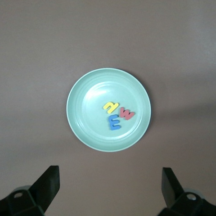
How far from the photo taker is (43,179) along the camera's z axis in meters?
0.128

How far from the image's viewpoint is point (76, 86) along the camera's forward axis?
419 mm

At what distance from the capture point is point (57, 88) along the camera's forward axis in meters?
0.449

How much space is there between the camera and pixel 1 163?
1.655ft

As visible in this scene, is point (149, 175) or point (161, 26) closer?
point (161, 26)

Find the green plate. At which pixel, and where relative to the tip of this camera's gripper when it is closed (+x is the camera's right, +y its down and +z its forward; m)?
(80, 90), offset (-0.069, -0.107, 0.266)

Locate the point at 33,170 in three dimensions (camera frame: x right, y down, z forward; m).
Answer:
(-0.205, 0.174, 0.495)

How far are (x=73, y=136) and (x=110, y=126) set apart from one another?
105 mm

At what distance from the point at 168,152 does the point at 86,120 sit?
0.225 metres

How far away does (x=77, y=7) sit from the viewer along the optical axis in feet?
1.356

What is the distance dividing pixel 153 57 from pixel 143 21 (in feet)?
0.279

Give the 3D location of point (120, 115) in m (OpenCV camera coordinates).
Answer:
(0.032, 0.017, 0.426)

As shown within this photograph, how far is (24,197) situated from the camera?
0.345 ft

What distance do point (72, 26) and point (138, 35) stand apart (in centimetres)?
15.8

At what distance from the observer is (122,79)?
0.412 metres

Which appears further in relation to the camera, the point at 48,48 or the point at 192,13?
the point at 48,48

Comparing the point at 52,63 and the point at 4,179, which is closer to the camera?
the point at 52,63

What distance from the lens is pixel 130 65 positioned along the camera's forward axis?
41.5 cm
